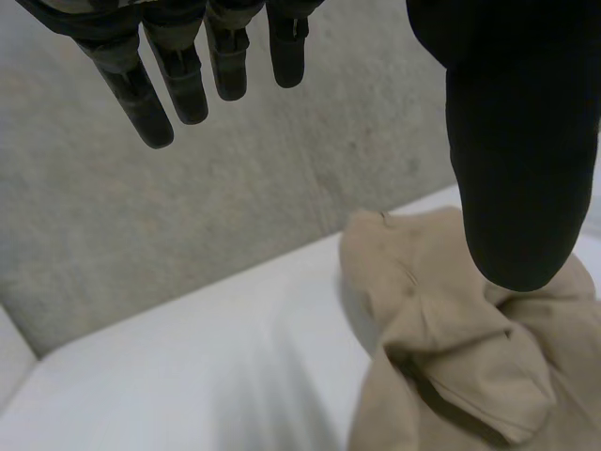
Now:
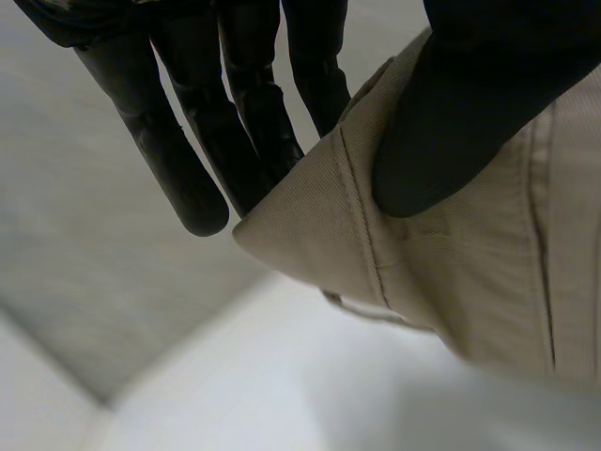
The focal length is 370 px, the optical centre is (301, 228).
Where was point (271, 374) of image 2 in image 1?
[208, 360]
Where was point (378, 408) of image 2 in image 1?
[294, 409]
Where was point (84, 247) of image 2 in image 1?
[57, 197]
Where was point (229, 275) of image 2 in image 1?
[189, 259]
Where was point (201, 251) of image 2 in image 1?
[169, 230]
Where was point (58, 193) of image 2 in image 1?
[47, 139]
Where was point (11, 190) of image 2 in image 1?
[0, 123]
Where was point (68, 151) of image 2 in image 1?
[68, 103]
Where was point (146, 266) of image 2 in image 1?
[114, 230]
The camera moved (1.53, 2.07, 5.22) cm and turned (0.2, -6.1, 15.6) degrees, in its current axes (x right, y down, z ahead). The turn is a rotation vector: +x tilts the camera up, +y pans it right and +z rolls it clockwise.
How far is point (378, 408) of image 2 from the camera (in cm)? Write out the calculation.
Match in image 1: (294, 409)
Lens distortion: small
Corrected for the turn = (294, 409) rotated by (-0.2, 6.1, -15.6) degrees = (383, 402)
Disparity in y = 402 - 408 = -6 px, too small to triangulate
Depth ~ 28.6 cm
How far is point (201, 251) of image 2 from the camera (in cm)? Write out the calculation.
Match in image 1: (169, 230)
Lens distortion: small
Corrected for the turn = (169, 230) rotated by (-0.2, 6.1, -15.6) degrees = (217, 260)
Disparity in x = 217 - 201 = 16 px
Pixels from centre = 217 - 301 = -84 px
Depth = (focal length * move right - pixels from centre * move ahead) / disparity = (370 * 1.53 - (-84) * 5.22) / 16 = (566.1 - (-438.48)) / 16 = 1004.58 / 16 = 62.8 cm
